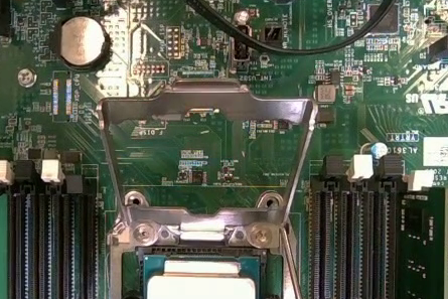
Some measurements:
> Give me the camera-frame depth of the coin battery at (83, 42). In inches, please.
It's roughly 6.4 inches from the lens.
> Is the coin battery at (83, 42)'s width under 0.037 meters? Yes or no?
yes
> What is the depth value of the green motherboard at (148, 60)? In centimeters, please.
The green motherboard at (148, 60) sits about 16.6 centimeters away.
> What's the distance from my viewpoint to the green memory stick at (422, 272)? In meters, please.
The camera is 0.138 meters from the green memory stick at (422, 272).
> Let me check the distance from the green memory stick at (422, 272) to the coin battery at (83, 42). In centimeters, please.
Approximately 15.5 centimeters.
